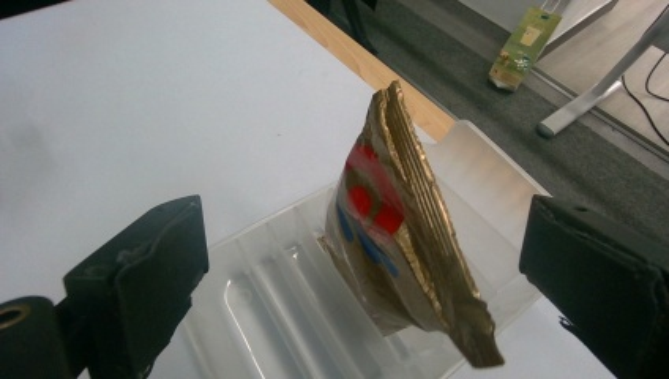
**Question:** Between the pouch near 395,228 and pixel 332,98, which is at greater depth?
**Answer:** pixel 332,98

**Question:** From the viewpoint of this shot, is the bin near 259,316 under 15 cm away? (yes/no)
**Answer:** No

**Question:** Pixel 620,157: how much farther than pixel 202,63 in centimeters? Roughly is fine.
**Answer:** 84

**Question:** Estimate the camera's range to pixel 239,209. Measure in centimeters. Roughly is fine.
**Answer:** 31

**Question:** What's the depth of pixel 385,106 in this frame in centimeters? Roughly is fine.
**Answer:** 13

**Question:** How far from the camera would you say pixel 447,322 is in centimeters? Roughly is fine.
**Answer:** 11

